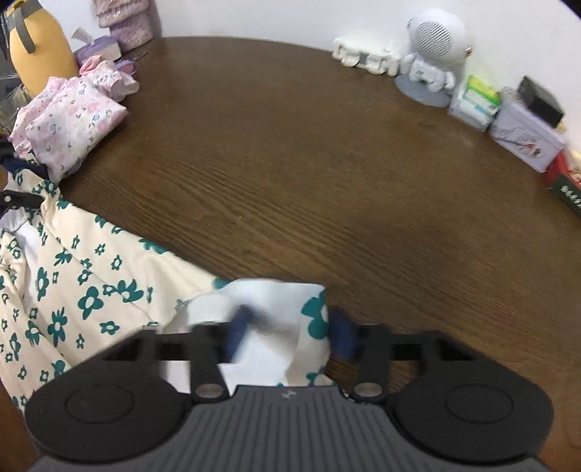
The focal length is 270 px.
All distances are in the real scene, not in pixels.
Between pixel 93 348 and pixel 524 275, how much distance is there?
361mm

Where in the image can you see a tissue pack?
[97,47]

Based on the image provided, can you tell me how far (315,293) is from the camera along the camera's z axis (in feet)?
0.472

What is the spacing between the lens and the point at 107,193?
0.738ft

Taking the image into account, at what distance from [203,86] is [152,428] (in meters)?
0.379

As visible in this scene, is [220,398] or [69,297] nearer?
[220,398]

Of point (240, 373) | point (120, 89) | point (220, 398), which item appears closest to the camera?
point (220, 398)

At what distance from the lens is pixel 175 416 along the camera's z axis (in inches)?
1.76

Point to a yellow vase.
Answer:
(36,54)

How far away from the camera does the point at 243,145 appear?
0.804ft

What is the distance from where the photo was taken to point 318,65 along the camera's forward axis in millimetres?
326

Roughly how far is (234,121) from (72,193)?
205 millimetres

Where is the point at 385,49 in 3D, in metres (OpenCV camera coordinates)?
(0.139, -0.294, 0.308)

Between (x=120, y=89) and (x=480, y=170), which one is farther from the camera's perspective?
(x=120, y=89)

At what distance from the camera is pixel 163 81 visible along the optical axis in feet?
1.071

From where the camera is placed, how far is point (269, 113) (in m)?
0.268

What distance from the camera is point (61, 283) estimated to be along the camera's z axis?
0.560 feet

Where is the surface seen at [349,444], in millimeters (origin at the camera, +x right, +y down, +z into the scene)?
(11, 37, 40)

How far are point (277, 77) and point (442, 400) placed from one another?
37.1cm
